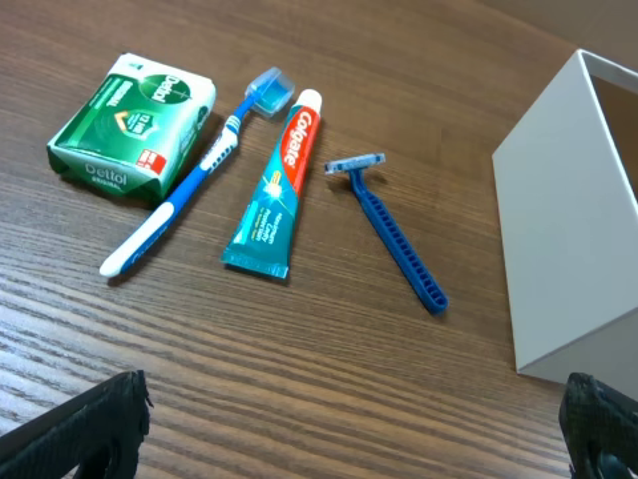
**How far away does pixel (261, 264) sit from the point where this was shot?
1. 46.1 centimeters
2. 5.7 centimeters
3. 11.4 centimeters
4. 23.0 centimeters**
4.

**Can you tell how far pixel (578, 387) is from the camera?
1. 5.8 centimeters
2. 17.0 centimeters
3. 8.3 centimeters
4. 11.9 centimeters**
3.

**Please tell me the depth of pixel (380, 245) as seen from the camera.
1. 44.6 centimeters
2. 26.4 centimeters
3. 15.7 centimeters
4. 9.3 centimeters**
2.

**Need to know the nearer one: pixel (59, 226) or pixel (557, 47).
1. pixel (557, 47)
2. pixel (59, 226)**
2.

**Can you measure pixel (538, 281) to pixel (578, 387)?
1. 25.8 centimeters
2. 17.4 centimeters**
2.

